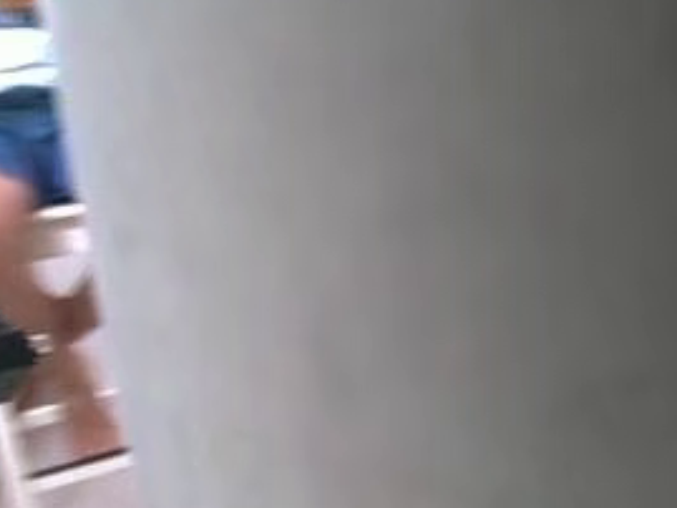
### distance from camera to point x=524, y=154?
4.4 cm

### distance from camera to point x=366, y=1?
4.5 cm

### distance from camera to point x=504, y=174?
4.5 cm

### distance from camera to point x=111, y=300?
6.0 cm

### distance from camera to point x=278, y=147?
4.8 cm

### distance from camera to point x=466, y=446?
4.8 cm

